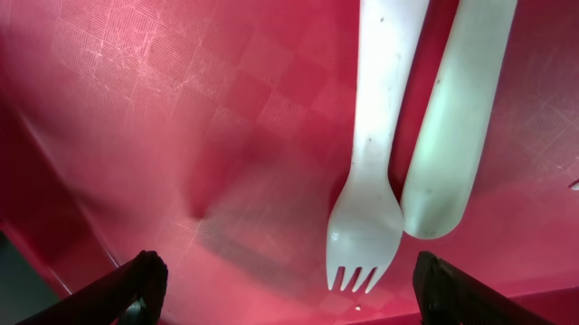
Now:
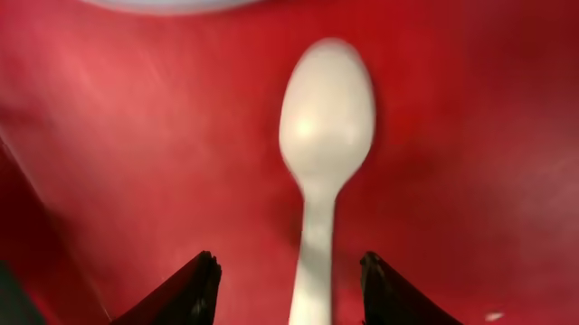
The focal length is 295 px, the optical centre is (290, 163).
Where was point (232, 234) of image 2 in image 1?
[255, 52]
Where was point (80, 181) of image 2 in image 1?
out of view
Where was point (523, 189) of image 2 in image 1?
out of view
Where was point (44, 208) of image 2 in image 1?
out of view
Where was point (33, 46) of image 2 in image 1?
out of view
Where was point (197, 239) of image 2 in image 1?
[198, 60]
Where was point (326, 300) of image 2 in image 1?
[386, 159]
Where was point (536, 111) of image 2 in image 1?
out of view
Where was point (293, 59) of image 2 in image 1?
out of view
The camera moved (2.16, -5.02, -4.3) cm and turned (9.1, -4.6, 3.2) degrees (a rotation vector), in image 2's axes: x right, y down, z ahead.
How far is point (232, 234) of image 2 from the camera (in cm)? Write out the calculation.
Match in image 1: (255, 52)
Lens distortion: small
Corrected for the turn = (255, 52) rotated by (-9.1, 4.6, -3.2) degrees = (275, 105)
Disparity in y = 105 − 234 = -129 px
Pixels from centre = 105 − 163 = -58 px
Depth = (focal length × move down − pixels from centre × move ahead) / disparity = (295 × (-5.02) − (-58) × (-4.3)) / (-129) = (-1480.9 − 249.4) / (-129) = -1730.3 / (-129) = 13.4 cm
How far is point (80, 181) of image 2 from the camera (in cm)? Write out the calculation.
Match in image 1: out of view, so can't triangulate
Depth ≈ 13.1 cm
